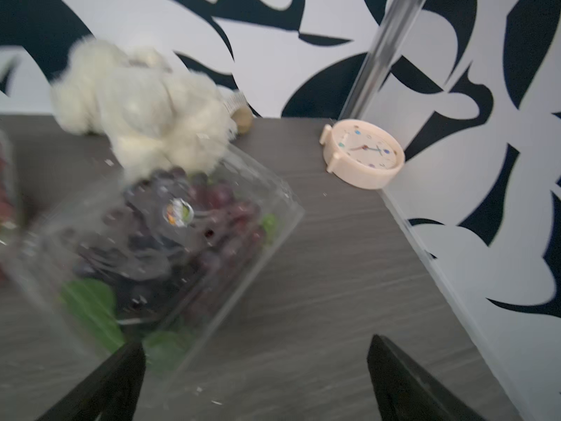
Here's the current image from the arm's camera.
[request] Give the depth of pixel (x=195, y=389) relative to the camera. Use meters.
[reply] 0.184
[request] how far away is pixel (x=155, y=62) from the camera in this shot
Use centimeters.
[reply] 29.8
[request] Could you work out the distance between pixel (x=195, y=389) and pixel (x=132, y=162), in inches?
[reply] 8.7
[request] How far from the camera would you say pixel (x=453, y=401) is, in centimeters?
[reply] 6.7
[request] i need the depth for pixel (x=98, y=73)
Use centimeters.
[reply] 27.0
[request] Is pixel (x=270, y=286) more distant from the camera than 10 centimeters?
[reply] Yes.
